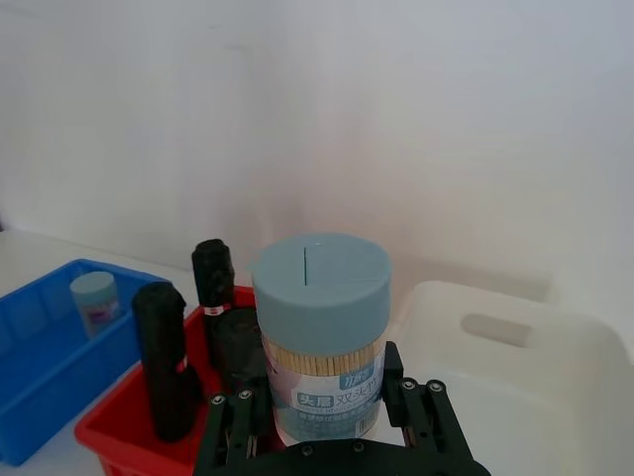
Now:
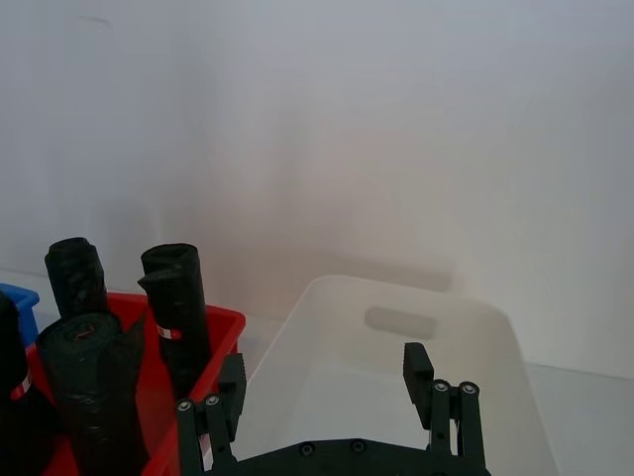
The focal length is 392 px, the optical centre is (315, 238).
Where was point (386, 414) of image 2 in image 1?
[480, 414]
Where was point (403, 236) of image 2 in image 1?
[501, 247]
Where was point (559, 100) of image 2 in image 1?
out of view
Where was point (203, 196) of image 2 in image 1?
[310, 202]
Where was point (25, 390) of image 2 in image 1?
[185, 365]
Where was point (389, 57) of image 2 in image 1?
[500, 77]
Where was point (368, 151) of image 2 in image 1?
[471, 165]
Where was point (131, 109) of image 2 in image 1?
[251, 124]
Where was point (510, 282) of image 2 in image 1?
[613, 297]
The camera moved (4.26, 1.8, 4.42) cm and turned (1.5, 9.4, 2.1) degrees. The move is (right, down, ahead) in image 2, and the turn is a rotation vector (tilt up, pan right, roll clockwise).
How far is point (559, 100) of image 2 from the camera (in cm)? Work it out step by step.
Same point in image 1: out of view, so can't triangulate
Depth: about 36.0 cm
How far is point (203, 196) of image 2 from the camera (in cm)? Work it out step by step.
Same point in image 1: (310, 202)
Lens distortion: small
Corrected for the turn = (310, 202) rotated by (-1.5, -9.4, -2.1) degrees = (244, 213)
Parallax in x = 244 - 203 = 41 px
Pixels from centre = 244 - 315 = -71 px
Depth = (focal length * move right - pixels from centre * move ahead) / parallax = (392 * 4.26 - (-71) * 4.42) / 41 = (1669.92 - (-313.82)) / 41 = 1983.74 / 41 = 48.4 cm
